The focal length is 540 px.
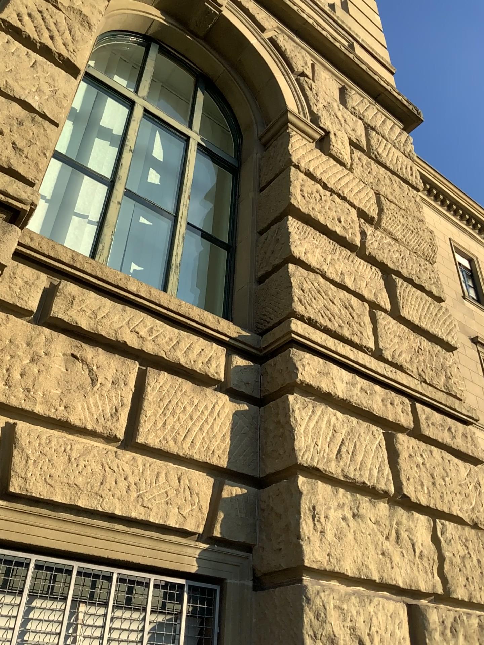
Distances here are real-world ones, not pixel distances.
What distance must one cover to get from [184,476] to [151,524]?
30 centimetres

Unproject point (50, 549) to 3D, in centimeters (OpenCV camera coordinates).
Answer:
(-82, 101, 231)

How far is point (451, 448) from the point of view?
381 centimetres

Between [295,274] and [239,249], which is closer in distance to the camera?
[295,274]

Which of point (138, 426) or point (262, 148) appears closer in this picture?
point (138, 426)

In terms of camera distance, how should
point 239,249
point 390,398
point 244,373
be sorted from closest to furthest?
point 244,373 < point 390,398 < point 239,249

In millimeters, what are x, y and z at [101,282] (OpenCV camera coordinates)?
(-782, -189, 2990)

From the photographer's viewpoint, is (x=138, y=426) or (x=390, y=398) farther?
(x=390, y=398)

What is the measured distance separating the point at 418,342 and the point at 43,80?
3211 millimetres

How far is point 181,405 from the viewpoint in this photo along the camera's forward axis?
2979mm

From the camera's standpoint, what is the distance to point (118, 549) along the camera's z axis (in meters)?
2.47

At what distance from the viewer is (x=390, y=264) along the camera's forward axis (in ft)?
15.2

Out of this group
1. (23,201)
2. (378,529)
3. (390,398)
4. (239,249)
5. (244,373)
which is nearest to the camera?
(23,201)

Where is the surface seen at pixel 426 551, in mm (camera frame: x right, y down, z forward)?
(1078, 1375, 3121)

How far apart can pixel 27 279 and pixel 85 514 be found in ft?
3.90

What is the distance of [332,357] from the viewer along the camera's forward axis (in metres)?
3.52

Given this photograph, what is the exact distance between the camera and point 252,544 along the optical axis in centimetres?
286

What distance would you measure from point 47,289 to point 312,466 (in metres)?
1.70

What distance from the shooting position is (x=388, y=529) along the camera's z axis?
302cm

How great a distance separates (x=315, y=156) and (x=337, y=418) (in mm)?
2484

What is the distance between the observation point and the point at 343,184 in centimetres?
485

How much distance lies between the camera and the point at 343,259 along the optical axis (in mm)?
4195

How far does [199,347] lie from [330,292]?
45.7 inches
